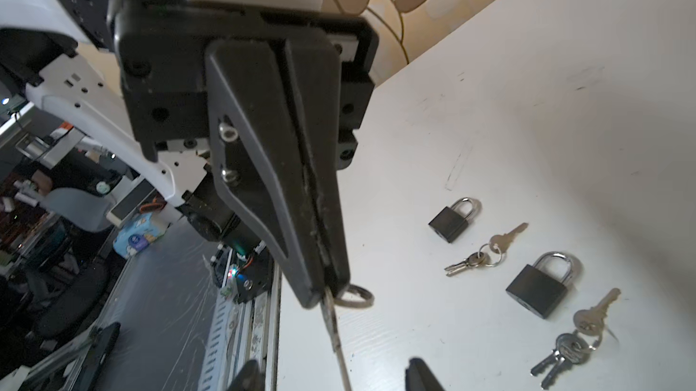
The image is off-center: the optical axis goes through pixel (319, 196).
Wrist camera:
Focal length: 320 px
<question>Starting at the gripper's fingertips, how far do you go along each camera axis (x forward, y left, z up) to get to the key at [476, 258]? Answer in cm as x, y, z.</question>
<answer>(20.5, -13.4, -0.6)</answer>
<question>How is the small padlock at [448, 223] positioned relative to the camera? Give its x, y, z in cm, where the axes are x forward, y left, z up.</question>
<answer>(33.6, -11.9, -2.8)</answer>
